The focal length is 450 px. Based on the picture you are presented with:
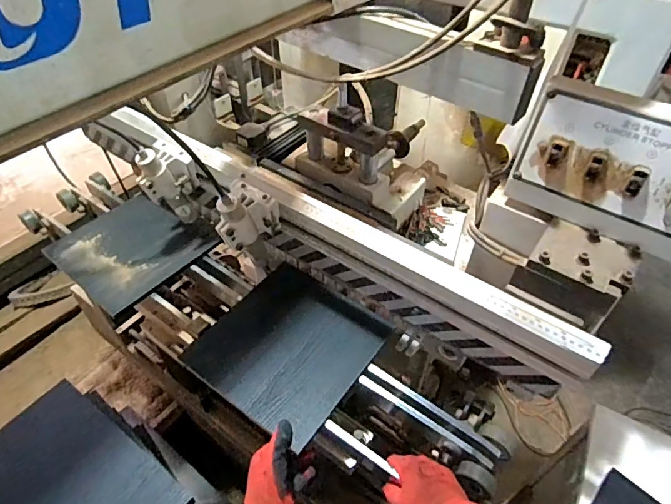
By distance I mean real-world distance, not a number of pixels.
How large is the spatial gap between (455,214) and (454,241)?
0.104m

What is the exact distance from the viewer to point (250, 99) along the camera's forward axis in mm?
2325

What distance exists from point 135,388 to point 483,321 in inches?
54.61

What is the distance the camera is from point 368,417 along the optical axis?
3.629ft

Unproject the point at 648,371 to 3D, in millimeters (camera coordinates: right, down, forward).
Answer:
(1230, 470, 1768)

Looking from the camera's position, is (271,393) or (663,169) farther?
(271,393)

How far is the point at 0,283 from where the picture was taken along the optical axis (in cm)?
184.6

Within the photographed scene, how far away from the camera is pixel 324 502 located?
42.12 inches

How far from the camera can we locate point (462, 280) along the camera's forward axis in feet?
2.037

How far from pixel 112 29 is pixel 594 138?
21.46 inches

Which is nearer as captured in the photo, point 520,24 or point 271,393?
point 520,24

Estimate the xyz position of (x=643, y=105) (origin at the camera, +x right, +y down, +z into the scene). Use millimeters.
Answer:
(345, -164, 504)

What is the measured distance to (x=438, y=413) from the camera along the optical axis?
72.1 centimetres

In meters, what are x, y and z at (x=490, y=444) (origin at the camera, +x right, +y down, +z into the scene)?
(0.237, 0.295, 0.691)

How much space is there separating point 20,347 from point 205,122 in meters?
1.355

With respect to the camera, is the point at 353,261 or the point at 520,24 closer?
the point at 520,24

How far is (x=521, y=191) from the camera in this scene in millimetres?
618

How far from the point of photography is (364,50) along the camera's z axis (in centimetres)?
69.4

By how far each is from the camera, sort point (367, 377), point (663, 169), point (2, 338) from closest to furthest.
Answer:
point (663, 169)
point (367, 377)
point (2, 338)

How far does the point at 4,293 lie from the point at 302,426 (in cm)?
173.9

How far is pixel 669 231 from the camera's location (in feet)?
1.717

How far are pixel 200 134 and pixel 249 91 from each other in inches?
53.04

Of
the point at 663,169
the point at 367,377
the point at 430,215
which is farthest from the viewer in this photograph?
the point at 430,215
